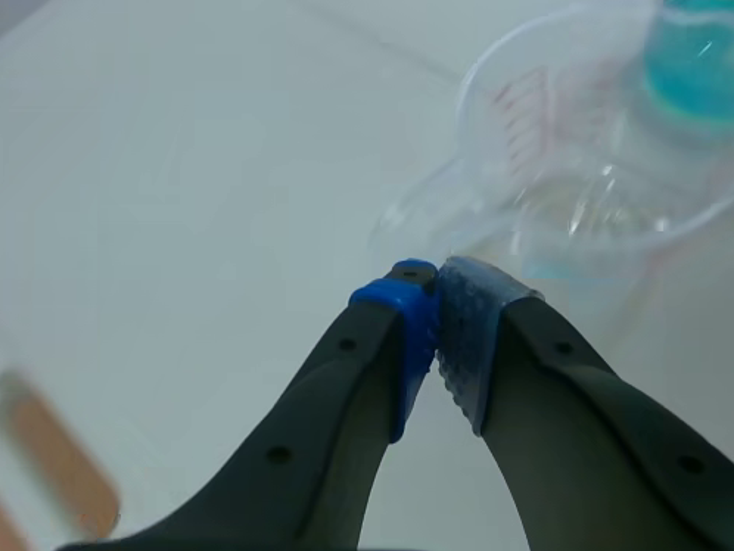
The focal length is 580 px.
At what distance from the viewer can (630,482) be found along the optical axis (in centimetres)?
6.7

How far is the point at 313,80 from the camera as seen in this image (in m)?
0.333

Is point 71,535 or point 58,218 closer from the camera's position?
point 71,535

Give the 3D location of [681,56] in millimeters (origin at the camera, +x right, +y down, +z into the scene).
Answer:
(135, -94, 241)

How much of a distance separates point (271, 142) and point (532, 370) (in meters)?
0.256

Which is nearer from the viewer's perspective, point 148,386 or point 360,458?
point 360,458

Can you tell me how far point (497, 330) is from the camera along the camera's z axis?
0.344 ft

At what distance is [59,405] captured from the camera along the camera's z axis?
0.886 feet

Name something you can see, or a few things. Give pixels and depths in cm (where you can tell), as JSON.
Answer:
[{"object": "table", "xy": [174, 167], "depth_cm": 32.4}, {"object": "empty clear beaker", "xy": [602, 176]}]

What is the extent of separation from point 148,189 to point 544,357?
0.923 feet

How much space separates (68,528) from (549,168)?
0.267 meters

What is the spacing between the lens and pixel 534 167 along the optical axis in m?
0.275

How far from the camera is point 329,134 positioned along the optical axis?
12.33 inches

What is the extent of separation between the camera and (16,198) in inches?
13.28

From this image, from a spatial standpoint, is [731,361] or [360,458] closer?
[360,458]

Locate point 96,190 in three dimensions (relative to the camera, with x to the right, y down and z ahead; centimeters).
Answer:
(-15.2, -4.8, 32.8)

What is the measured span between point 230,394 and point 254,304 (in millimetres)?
43

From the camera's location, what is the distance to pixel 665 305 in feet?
0.774
